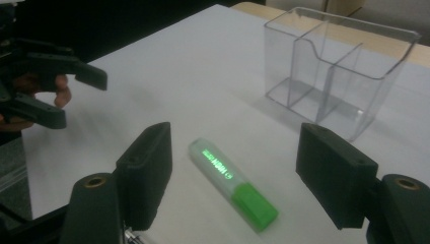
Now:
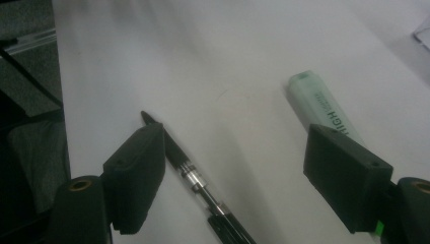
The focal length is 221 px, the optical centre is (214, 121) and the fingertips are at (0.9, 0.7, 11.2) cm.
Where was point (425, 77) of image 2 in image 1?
[282, 121]
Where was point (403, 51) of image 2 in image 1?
[262, 107]
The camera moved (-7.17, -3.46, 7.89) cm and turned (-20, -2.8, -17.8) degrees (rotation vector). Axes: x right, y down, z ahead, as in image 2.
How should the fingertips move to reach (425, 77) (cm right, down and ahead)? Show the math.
Same point in image 1: (282, 121)
Lens distortion: small
Without the rotation = (282, 121) rotated by (20, 2.8, 17.8) degrees = (306, 66)
Parallax in x = 306 - 425 = -119 px
Pixels from centre = 306 - 214 = 92 px
Depth = (focal length * move right - pixels from centre * move ahead) / parallax = (221 * (-7.17) - 92 * 7.89) / (-119) = (-1584.57 - 725.88) / (-119) = -2310.45 / (-119) = 19.4 cm
Right of the camera = (x - centre x) * depth / focal length = (425 - 214) * 19.4 / 221 = 18.5 cm
Down from the camera = (y - centre y) * depth / focal length = (77 - 121) * 19.4 / 221 = -3.9 cm
Offset = (right, down, depth) - fingertips = (18.5, -3.9, 19.4) - (0.9, 0.7, 11.2) = (17.6, -4.6, 8.2) cm
Between the fingers? no
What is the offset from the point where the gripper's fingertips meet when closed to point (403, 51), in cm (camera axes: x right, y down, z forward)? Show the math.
Same point in image 1: (262, 107)
Lens distortion: small
Without the rotation = (262, 107) rotated by (20, 2.8, 17.8) degrees = (292, 44)
Parallax in x = 292 - 403 = -111 px
Pixels from centre = 292 - 214 = 78 px
Depth = (focal length * move right - pixels from centre * move ahead) / parallax = (221 * (-7.17) - 78 * 7.89) / (-111) = (-1584.57 - 615.42) / (-111) = -2199.99 / (-111) = 19.8 cm
Right of the camera = (x - centre x) * depth / focal length = (403 - 214) * 19.8 / 221 = 16.9 cm
Down from the camera = (y - centre y) * depth / focal length = (51 - 121) * 19.8 / 221 = -6.3 cm
Offset = (right, down, depth) - fingertips = (16.9, -6.3, 19.8) - (0.9, 0.7, 11.2) = (16.0, -7.0, 8.6) cm
Between the fingers? no
